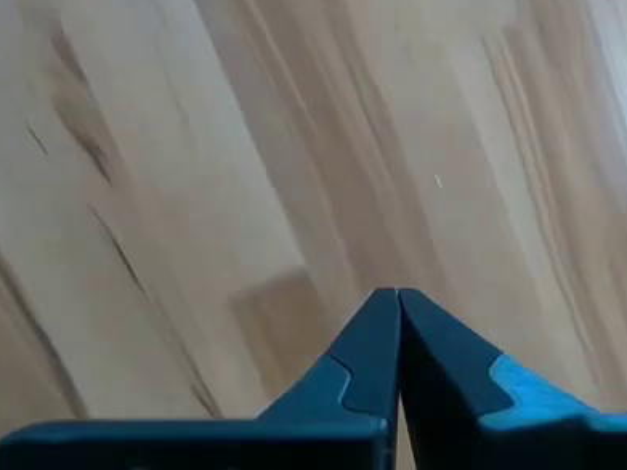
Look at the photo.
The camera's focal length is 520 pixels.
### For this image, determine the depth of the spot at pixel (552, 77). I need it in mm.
About 221 mm from the camera.

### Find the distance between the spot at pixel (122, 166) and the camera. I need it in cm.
Roughly 18.2 cm from the viewpoint.

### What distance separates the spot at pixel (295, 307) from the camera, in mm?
About 197 mm.

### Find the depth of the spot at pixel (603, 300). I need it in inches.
About 9.0 in from the camera.

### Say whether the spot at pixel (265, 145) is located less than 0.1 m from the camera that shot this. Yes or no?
no

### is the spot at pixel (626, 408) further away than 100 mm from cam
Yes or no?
yes

